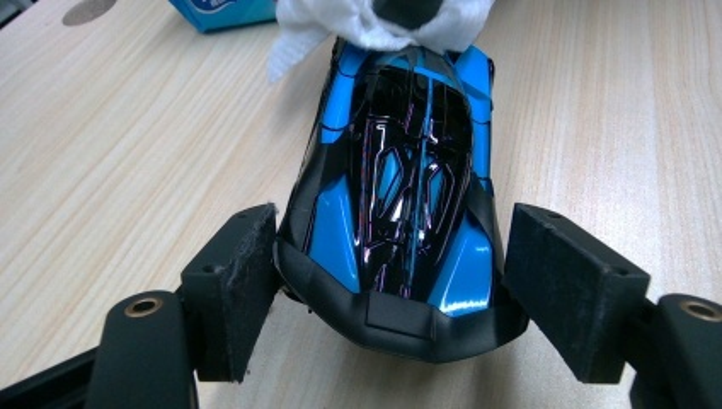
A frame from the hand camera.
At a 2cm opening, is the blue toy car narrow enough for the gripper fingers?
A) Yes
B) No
B)
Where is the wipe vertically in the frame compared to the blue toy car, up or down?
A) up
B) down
A)
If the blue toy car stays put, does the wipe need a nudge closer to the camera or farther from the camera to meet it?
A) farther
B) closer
B)
